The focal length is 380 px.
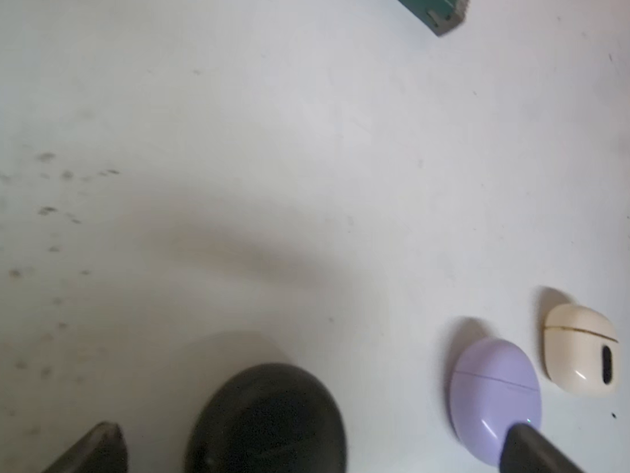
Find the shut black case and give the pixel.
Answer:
(265, 468)

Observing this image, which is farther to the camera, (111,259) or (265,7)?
(265,7)

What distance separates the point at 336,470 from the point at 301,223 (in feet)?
0.243

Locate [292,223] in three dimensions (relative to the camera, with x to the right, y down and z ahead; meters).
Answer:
(-0.008, -0.005, 0.139)

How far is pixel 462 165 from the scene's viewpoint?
19.9cm

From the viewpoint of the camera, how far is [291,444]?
0.106m

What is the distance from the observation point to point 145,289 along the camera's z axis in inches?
4.35

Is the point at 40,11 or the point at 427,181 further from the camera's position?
the point at 427,181

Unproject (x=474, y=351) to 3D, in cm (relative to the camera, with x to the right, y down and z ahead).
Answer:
(7.0, 4.7, 16.9)

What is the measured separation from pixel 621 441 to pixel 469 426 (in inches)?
6.58

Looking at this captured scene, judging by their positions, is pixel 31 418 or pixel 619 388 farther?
pixel 619 388

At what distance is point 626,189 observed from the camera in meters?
0.316

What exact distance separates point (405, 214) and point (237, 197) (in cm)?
7.9

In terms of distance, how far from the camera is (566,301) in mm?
238

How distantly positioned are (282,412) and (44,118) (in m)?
0.098

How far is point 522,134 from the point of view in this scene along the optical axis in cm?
23.8

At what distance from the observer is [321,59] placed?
15.7 centimetres

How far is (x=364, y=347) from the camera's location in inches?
5.87
